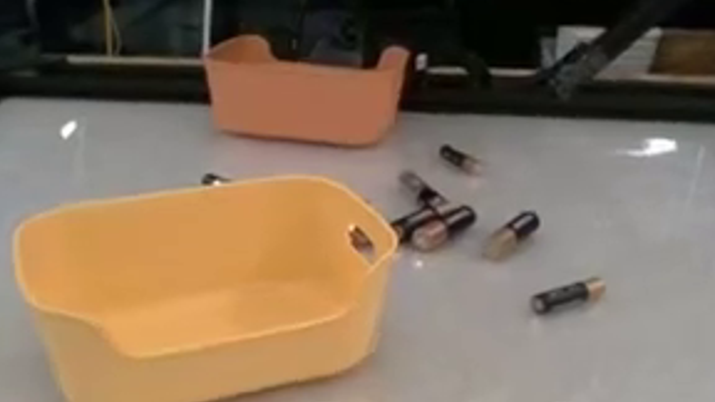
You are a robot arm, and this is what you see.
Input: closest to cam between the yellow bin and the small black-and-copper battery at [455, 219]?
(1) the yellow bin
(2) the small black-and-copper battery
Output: (1) the yellow bin
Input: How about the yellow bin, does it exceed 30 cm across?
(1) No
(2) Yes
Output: (1) No
